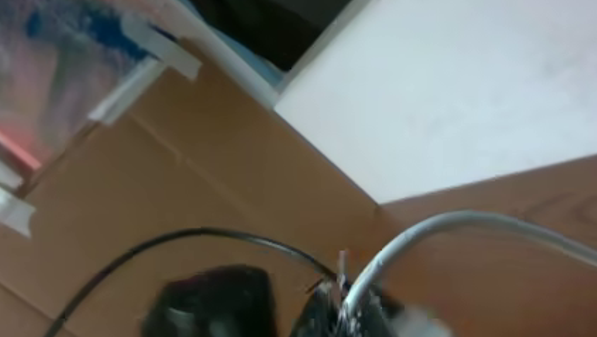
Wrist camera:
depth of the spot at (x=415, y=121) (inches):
30.9
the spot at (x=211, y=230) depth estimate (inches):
38.9
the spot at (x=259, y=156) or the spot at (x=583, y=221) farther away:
spot at (x=259, y=156)
